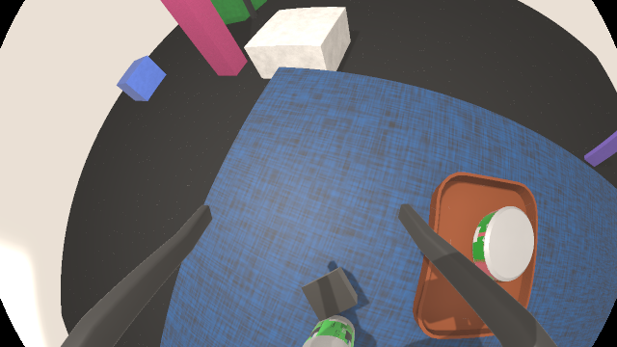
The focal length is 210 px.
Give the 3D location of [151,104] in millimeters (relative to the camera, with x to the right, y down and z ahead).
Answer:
(-1828, -804, 1838)

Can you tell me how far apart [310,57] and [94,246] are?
293.0 cm

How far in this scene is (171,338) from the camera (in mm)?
216

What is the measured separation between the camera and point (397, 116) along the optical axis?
26.3 cm

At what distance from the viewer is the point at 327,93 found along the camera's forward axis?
1.000 feet

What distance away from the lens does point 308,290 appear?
0.581 ft

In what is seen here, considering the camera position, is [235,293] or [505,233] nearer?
[505,233]

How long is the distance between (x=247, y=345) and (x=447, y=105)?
0.440 metres

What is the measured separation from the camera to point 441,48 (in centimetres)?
115.5

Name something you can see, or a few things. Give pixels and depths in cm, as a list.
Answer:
- tray (460, 230): 18.9 cm
- cube (330, 294): 17.1 cm
- can (503, 244): 14.0 cm

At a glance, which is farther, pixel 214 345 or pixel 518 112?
pixel 518 112

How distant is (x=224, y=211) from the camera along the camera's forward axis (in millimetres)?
275

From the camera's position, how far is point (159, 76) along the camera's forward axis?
194.1 centimetres

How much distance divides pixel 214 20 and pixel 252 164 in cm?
146.4

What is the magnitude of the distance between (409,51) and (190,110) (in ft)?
5.943

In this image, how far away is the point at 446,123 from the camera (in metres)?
0.241

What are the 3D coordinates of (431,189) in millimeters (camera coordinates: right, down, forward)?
(148, 19, 218)

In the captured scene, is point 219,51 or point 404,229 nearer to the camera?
point 404,229
